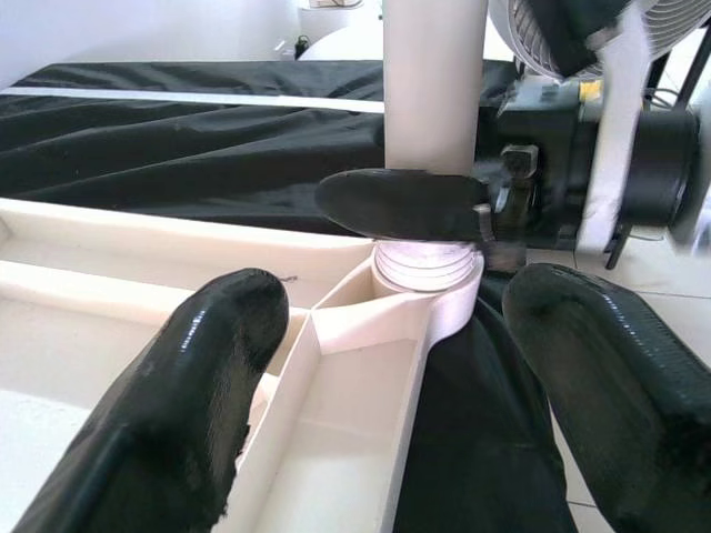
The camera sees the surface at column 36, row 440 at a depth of 23.9 centimeters.
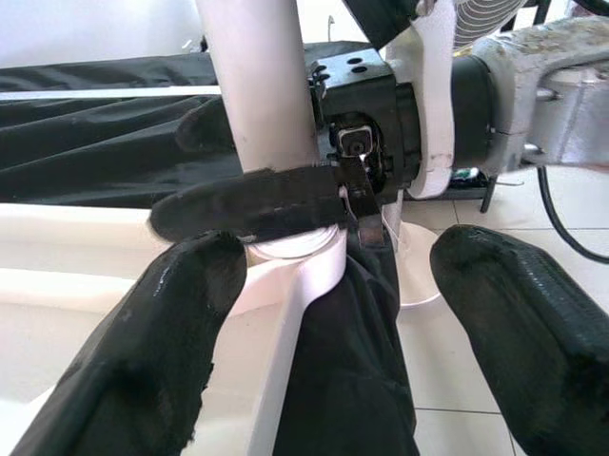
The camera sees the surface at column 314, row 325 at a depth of 23.3 centimeters.
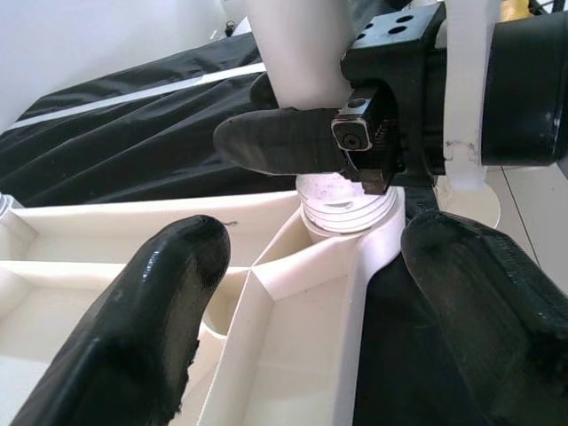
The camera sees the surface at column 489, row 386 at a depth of 6.5 centimeters.
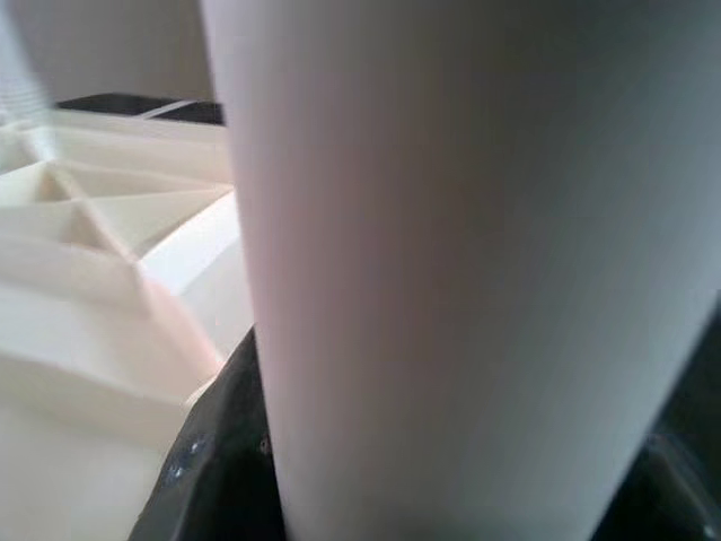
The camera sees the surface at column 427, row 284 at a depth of 4.9 centimeters.
